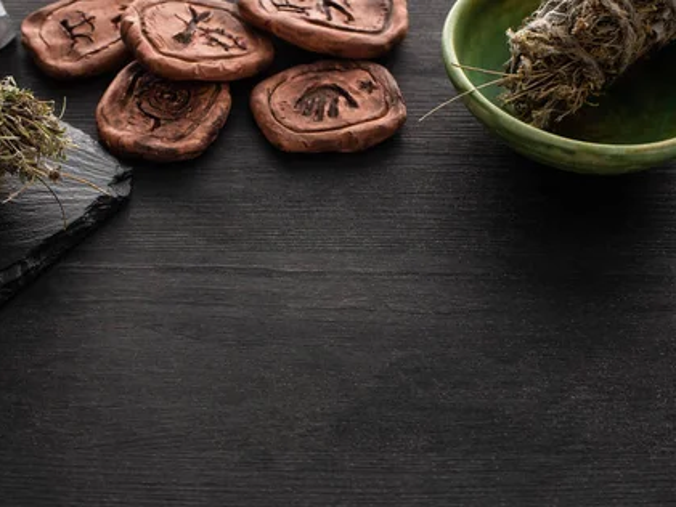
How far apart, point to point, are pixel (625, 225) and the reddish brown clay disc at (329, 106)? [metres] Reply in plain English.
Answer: The distance of pixel (625, 225) from the reddish brown clay disc at (329, 106) is about 0.110 m.
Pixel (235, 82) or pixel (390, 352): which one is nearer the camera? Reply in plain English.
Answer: Between pixel (235, 82) and pixel (390, 352), the one more in the foreground is pixel (390, 352).
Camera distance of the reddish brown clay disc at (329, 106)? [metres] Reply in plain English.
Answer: From the lens, the reddish brown clay disc at (329, 106) is about 0.584 m away.
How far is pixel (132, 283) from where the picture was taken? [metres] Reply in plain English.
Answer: From the viewpoint of this photo, pixel (132, 283) is 0.550 m away.
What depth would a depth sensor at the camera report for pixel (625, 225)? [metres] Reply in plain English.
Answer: Pixel (625, 225) lies at roughly 0.558 m from the camera.
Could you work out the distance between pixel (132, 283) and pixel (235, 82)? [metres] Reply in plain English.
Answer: The straight-line distance between pixel (132, 283) and pixel (235, 82) is 0.101 m.
